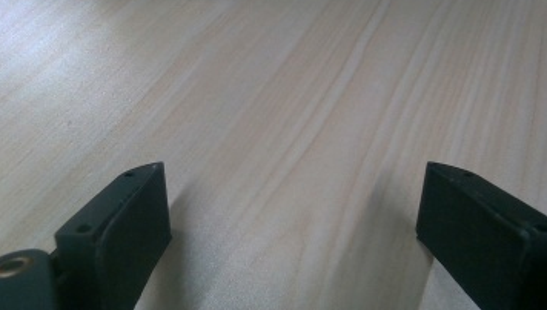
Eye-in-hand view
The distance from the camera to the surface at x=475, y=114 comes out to 13 cm.
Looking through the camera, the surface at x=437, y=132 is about 13 cm away.
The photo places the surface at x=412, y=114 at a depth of 13 cm.
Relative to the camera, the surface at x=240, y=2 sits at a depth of 16 cm.
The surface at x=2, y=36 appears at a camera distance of 14 cm.
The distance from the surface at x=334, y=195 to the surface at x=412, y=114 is 5 cm.
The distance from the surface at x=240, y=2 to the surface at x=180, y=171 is 9 cm.
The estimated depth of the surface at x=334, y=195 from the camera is 11 cm.
